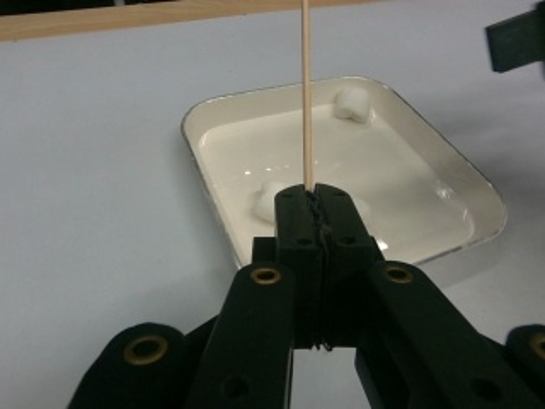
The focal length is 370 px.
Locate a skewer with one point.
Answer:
[305,94]

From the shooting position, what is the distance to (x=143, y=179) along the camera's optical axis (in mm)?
212

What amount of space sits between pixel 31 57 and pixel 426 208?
306 millimetres

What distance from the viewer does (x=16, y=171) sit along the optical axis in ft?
0.683

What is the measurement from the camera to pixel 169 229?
0.191 metres

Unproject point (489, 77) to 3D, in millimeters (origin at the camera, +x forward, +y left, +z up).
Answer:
(320, -190, 111)

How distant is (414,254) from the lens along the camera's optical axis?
7.55 inches

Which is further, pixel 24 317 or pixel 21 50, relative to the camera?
pixel 21 50

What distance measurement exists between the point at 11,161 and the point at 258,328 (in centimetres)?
21.9

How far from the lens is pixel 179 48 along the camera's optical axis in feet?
1.006

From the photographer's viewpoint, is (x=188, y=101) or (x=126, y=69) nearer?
(x=188, y=101)

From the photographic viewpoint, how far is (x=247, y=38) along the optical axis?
1.075 ft

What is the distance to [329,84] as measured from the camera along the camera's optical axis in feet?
0.858

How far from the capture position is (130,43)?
30.7 cm

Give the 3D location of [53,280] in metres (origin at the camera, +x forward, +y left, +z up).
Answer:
(0.168, 0.100, -0.035)

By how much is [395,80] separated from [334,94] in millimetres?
71

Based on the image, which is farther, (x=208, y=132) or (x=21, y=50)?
(x=21, y=50)

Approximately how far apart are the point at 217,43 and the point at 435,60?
195 millimetres
